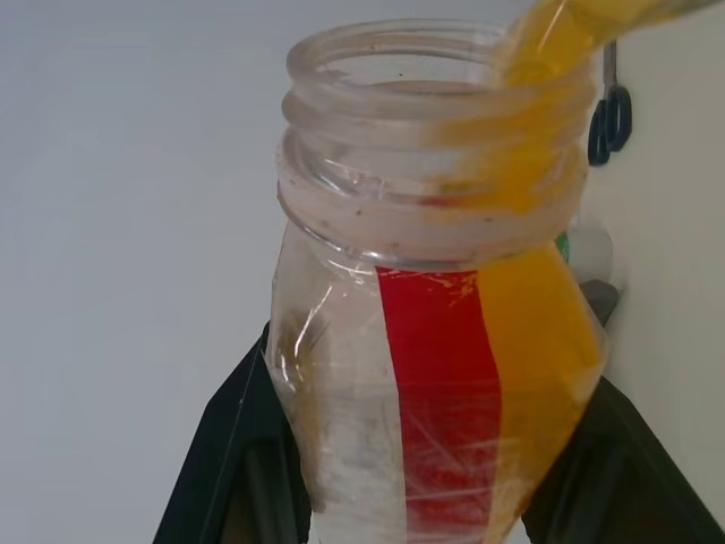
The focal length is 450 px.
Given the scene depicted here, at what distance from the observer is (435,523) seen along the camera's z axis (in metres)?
0.069

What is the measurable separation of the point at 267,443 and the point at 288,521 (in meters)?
0.016

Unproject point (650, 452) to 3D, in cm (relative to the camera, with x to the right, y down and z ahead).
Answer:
(4.2, 2.6, 6.3)

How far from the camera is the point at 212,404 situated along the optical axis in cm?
6.6

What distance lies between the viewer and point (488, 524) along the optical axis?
0.070m

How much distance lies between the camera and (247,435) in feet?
0.205

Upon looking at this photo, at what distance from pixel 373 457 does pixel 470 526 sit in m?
0.020

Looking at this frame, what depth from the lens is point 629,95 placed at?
390 mm

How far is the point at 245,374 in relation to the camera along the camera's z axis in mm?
70

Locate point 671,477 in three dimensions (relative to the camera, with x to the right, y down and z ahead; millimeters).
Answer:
(43, 29, 61)

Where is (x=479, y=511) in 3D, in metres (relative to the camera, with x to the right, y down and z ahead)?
(0.018, 0.037, 0.068)

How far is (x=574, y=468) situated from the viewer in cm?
6.7

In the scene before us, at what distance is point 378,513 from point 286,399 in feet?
0.079

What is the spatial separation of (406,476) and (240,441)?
25mm

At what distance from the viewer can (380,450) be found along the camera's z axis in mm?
65

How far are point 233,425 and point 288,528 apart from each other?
0.066ft

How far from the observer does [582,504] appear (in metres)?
0.066
